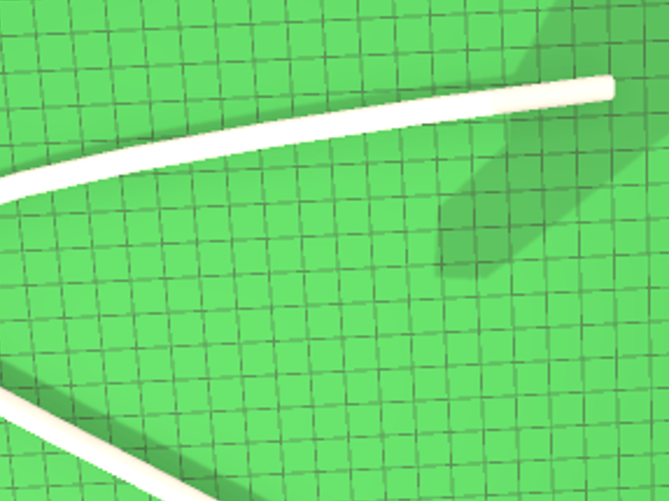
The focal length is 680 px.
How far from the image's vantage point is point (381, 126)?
0.161 m

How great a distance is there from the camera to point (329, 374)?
0.561 feet

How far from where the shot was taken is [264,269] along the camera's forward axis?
0.171 metres

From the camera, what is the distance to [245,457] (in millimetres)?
175

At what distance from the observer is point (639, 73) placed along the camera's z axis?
0.518ft

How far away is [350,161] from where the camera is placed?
16.7 cm

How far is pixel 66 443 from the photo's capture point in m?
0.173
